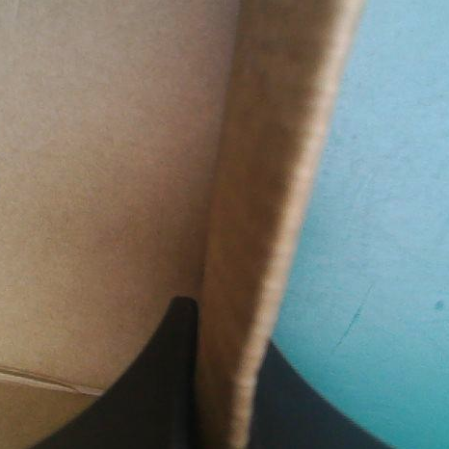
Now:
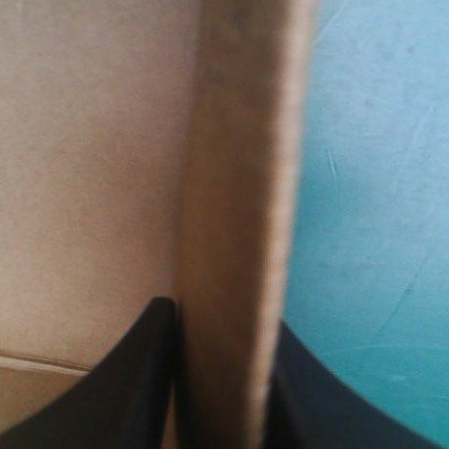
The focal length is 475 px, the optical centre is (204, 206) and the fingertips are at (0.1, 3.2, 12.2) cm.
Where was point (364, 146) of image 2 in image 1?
[323, 203]
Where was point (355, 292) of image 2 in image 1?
[316, 314]
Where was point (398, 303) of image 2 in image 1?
[349, 325]
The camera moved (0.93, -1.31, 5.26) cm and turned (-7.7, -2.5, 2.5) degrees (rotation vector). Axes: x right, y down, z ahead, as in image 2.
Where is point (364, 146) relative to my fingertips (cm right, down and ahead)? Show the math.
Same point in image 1: (323, 203)
Lens distortion: small
With the camera's turn undone = (323, 203) rotated by (7.7, 2.5, -2.5) degrees = (345, 133)
Parallax in x = 345 - 364 = -19 px
Pixels from centre = 345 - 204 = 141 px
Depth = (focal length · move right - pixels from centre · move ahead) / parallax = (475 · 0.93 - 141 · 5.26) / (-19) = (441.75 - 741.66) / (-19) = -299.91 / (-19) = 15.8 cm
Right of the camera = (x - centre x) · depth / focal length = (364 - 204) · 15.8 / 475 = 5.3 cm
Down from the camera = (y - centre y) · depth / focal length = (146 - 206) · 15.8 / 475 = -2.0 cm
Offset = (right, down, depth) - fingertips = (5.3, -2.0, 15.8) - (0.1, 3.2, 12.2) = (5.2, -5.2, 3.6) cm
Would the fingertips close on that exact spot? no
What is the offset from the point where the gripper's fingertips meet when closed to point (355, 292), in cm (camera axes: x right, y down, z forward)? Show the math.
Same point in image 1: (316, 314)
Lens distortion: small
With the camera's turn undone = (316, 314) rotated by (7.7, 2.5, -2.5) degrees = (339, 244)
Parallax in y = 244 - 292 = -48 px
Pixels from centre = 244 - 206 = 38 px
Depth = (focal length · move down - pixels from centre · move ahead) / parallax = (475 · (-1.31) - 38 · 5.26) / (-48) = (-622.25 - 199.88) / (-48) = -822.13 / (-48) = 17.1 cm
Right of the camera = (x - centre x) · depth / focal length = (355 - 204) · 17.1 / 475 = 5.4 cm
Down from the camera = (y - centre y) · depth / focal length = (292 - 206) · 17.1 / 475 = 3.1 cm
Offset = (right, down, depth) - fingertips = (5.4, 3.1, 17.1) - (0.1, 3.2, 12.2) = (5.3, -0.1, 4.9) cm
Would the fingertips close on that exact spot? no
